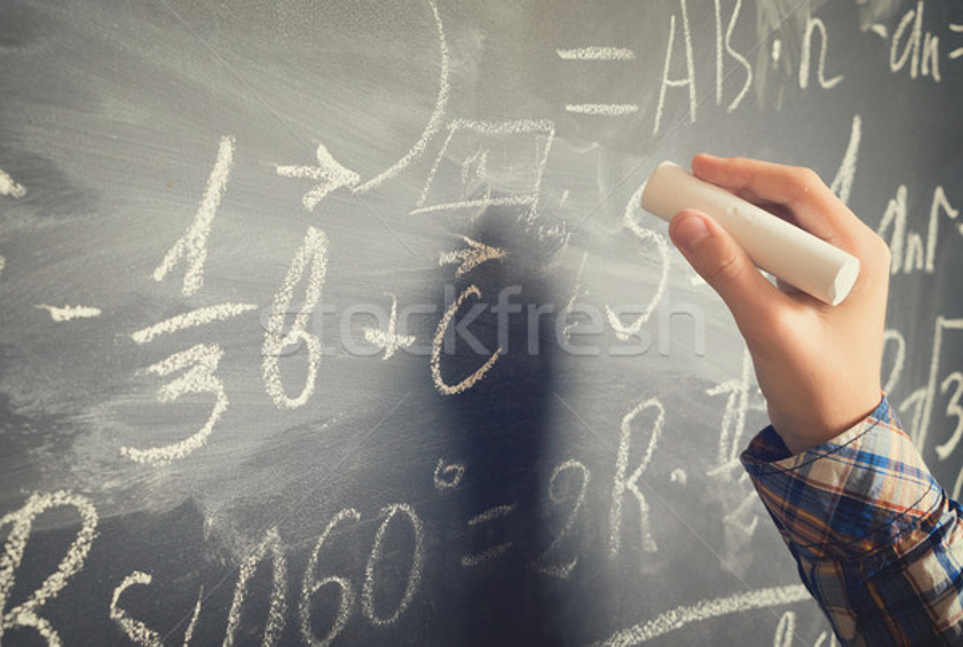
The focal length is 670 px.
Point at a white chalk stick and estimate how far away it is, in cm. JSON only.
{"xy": [756, 233], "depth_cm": 26.7}
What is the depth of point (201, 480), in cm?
28.9
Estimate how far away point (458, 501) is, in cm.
34.8
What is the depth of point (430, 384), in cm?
33.5
